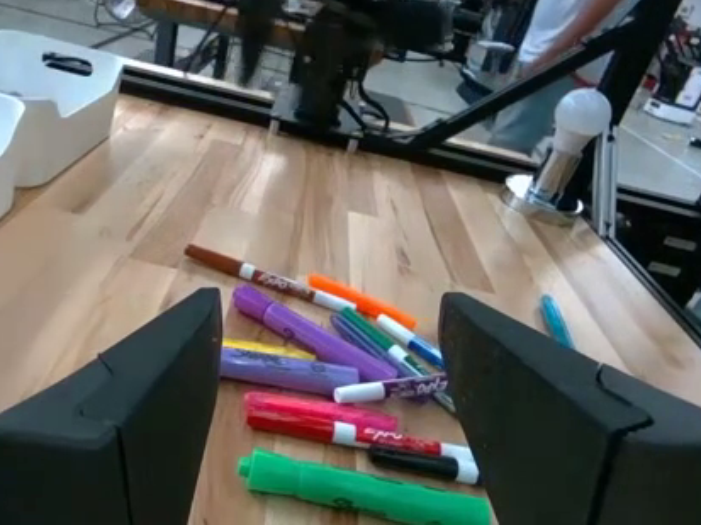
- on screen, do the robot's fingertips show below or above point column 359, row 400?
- above
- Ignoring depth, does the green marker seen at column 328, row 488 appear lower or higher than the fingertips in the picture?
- lower
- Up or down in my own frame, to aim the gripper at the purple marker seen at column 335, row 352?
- down
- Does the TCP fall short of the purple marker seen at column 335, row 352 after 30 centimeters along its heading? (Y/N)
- N
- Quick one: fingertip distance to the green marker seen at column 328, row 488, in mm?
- 179 millimeters
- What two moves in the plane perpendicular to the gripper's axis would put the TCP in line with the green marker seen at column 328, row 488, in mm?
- right by 6 millimeters, down by 148 millimeters
